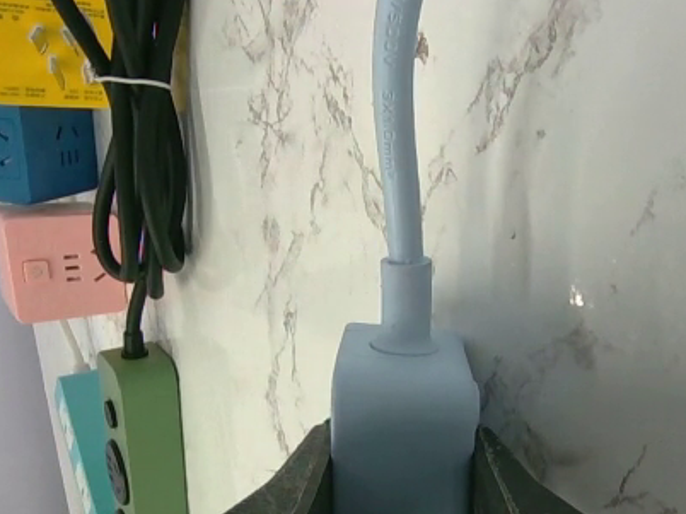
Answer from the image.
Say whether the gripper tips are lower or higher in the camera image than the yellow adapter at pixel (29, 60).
Lower.
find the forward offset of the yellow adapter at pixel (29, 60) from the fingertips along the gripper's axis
About 0.230m.
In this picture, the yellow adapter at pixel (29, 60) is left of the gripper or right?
Left.
